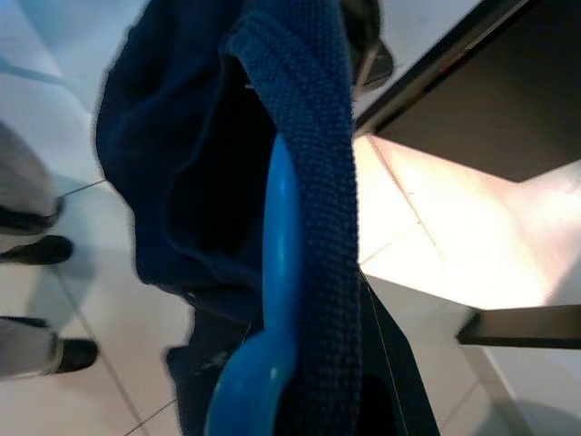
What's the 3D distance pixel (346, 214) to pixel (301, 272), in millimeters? 13
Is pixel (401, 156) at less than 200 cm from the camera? yes
